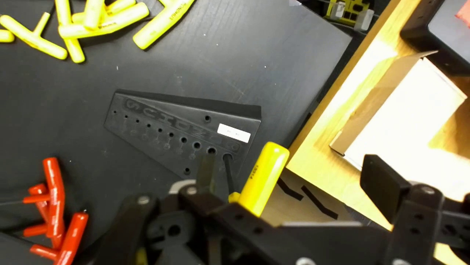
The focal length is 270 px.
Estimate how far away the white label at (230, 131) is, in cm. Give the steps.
Real size: about 4.4 cm
Endpoints: (218, 127), (249, 138)
Size in the image = sqrt((249 - 218)^2 + (138 - 127)^2) = 33 px
Distance from the camera = focal length * real size / size in the image = 270 * 4.4 / 33 = 36.0 cm
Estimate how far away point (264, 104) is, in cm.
39.7
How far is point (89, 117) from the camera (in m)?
0.37
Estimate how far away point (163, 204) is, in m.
0.11
